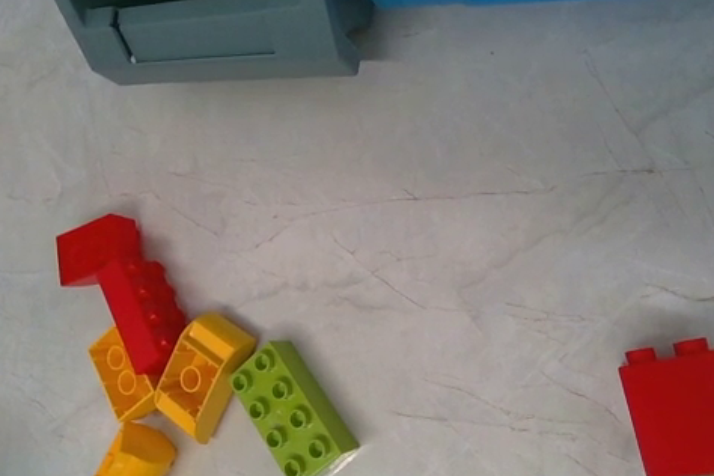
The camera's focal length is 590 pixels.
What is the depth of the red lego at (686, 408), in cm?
18.5
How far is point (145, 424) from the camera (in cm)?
33.8
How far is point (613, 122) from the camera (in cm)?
23.6
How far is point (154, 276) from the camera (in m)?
0.330
